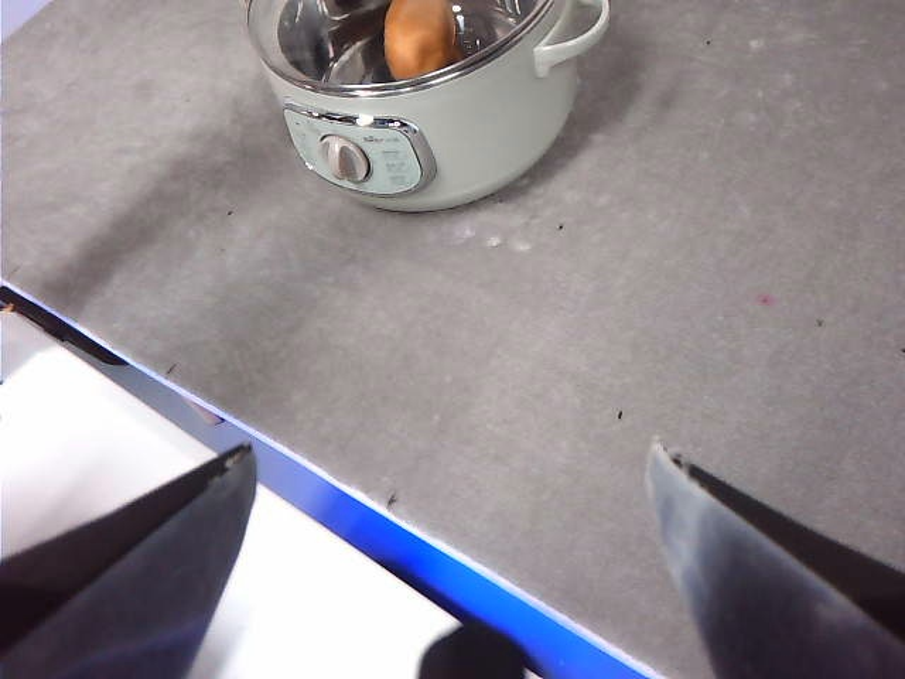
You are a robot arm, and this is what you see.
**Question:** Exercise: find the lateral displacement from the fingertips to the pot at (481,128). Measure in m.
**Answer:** 0.014 m to the right

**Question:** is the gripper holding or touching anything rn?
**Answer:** No, it's empty

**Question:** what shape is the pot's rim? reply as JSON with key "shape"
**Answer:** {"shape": "round"}

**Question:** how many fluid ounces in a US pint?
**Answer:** There are 16 US fluid ounces in a US pint.

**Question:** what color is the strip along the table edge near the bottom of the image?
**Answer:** The strip along the table edge is bright blue.

